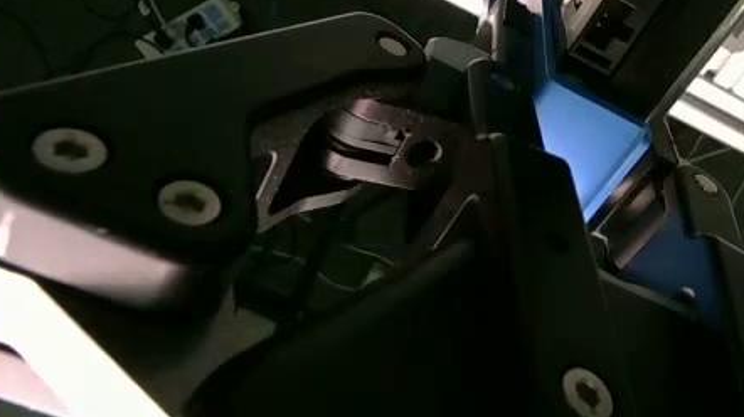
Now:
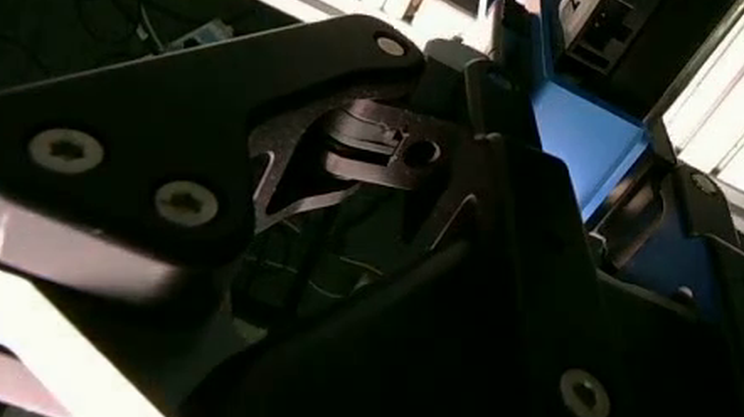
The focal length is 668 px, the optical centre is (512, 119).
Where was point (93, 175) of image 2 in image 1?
on the gripper
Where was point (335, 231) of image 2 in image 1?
[345, 218]
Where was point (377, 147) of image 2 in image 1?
moved
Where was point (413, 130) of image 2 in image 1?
moved
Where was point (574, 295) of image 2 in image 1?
on the gripper
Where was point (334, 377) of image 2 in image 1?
on the gripper
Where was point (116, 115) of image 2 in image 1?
on the gripper
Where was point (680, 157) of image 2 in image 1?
out of view
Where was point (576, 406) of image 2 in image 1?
on the gripper
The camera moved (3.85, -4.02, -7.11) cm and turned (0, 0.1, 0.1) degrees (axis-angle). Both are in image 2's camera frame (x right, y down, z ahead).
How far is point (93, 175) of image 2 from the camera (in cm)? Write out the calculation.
Same point in image 1: it moves with the camera, so can't triangulate
Depth by eye ≈ 6.6 cm
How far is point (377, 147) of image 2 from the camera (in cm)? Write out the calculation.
Same point in image 1: it moved, so can't triangulate
Depth by eye ≈ 10.9 cm
